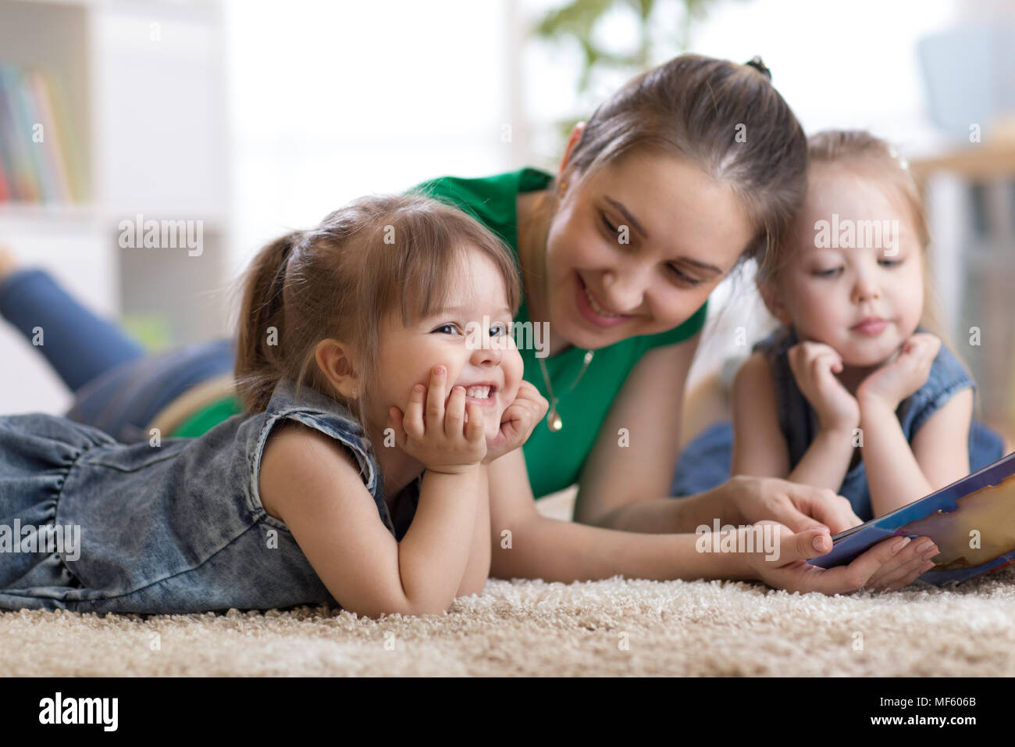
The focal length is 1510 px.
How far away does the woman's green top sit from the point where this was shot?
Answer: 49.8 inches, roughly.
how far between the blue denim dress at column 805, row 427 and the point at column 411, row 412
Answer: Straight line: 15.6 inches.
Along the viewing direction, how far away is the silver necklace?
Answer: The depth is 49.8 inches.
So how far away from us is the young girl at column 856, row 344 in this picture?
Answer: Estimated at 45.8 inches.
